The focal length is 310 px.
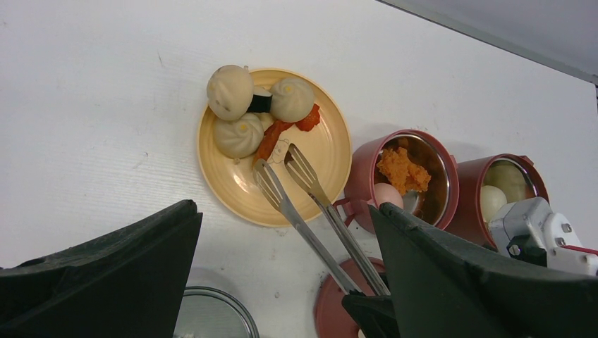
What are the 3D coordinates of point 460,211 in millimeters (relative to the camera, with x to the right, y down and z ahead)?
(223, 53, 416)

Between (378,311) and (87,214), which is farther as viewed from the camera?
(87,214)

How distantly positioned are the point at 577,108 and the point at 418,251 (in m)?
0.829

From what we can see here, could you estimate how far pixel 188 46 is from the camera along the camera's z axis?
1.242 ft

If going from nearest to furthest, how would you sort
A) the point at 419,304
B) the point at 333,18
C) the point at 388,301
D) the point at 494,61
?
the point at 419,304
the point at 388,301
the point at 333,18
the point at 494,61

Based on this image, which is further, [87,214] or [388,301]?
[87,214]

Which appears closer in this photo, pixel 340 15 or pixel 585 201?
pixel 340 15

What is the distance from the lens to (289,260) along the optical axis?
0.390 m

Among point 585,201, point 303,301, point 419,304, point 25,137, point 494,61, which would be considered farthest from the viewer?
point 585,201

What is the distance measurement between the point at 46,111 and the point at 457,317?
401 millimetres

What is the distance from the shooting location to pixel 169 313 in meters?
0.116

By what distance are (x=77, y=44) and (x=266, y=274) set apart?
0.342 meters

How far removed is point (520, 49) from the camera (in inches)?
24.64

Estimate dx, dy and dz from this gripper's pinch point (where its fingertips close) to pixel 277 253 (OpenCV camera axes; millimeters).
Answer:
(-20, 85, 236)

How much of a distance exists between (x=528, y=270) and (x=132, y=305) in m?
0.106

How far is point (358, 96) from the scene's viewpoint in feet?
1.511

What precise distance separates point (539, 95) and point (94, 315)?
804mm

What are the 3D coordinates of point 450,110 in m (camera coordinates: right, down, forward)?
(0.267, -0.109, 0.527)

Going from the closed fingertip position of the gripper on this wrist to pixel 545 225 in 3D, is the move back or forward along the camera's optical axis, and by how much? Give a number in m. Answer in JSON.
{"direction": "forward", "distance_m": 0.022}

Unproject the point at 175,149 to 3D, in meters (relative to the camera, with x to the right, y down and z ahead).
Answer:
(-0.143, -0.027, 0.358)

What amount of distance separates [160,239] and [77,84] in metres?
0.317

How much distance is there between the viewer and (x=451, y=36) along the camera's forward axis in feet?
1.809

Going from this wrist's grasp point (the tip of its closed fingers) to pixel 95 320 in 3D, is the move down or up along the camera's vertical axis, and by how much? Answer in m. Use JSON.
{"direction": "down", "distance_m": 0.020}

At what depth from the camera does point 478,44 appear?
1.887ft

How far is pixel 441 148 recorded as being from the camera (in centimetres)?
42.2

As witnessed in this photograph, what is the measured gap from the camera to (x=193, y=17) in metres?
0.386

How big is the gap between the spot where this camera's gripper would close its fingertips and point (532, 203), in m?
0.152
